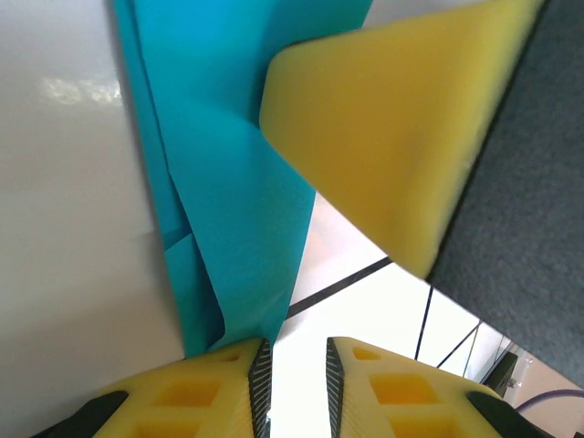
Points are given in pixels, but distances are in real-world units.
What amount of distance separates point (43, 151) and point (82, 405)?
0.149 ft

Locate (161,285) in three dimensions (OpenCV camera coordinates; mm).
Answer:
(-24, 12, 68)

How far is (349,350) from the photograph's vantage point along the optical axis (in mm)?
80

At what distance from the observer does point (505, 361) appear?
0.392m

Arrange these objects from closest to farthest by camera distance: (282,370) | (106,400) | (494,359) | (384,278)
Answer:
(106,400)
(282,370)
(384,278)
(494,359)

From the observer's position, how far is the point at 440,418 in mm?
56

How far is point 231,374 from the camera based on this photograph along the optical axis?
0.069 meters

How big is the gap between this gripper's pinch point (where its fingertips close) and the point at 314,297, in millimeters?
17

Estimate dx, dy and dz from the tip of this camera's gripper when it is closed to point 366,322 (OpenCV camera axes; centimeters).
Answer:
(2.6, 0.3, 3.8)

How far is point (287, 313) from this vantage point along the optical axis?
97 millimetres

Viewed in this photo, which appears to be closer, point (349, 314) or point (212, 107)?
point (212, 107)

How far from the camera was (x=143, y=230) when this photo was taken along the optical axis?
0.062 meters

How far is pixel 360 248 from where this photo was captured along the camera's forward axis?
11.3 centimetres

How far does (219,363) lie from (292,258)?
0.029 m

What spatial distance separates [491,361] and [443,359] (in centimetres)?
17.1

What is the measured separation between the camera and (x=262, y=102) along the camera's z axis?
6.5 cm

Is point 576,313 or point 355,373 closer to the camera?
point 576,313

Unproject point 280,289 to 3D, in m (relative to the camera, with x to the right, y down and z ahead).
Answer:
(-0.002, 0.017, 0.088)

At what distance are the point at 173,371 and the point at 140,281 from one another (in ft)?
0.065

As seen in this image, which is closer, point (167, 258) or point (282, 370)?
point (167, 258)

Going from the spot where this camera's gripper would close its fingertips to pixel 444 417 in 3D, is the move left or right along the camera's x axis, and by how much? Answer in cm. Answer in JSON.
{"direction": "right", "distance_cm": 2.3}

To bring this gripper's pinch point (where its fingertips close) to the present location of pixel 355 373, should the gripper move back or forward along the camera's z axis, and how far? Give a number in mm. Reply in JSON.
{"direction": "back", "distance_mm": 25}

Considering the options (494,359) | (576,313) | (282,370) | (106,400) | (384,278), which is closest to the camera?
(576,313)

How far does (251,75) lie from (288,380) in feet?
0.281

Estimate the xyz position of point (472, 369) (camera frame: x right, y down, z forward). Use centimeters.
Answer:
(14.9, 12.2, 29.4)

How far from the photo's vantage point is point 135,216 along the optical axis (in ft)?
0.198

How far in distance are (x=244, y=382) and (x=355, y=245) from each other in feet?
0.188
